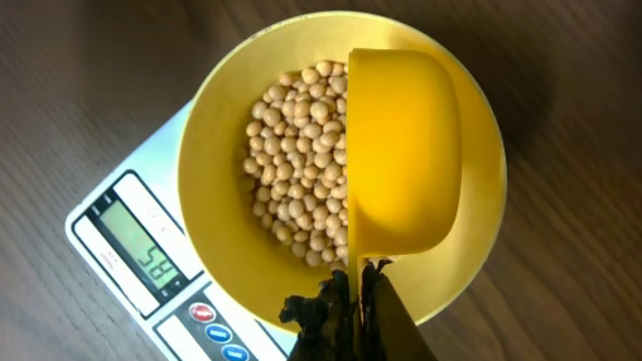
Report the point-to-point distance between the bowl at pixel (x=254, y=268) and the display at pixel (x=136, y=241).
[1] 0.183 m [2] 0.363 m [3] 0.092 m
3

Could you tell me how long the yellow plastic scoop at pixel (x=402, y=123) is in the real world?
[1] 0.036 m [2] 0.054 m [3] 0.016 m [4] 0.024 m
2

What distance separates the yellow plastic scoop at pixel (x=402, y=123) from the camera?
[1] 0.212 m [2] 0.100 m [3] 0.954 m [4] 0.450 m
2

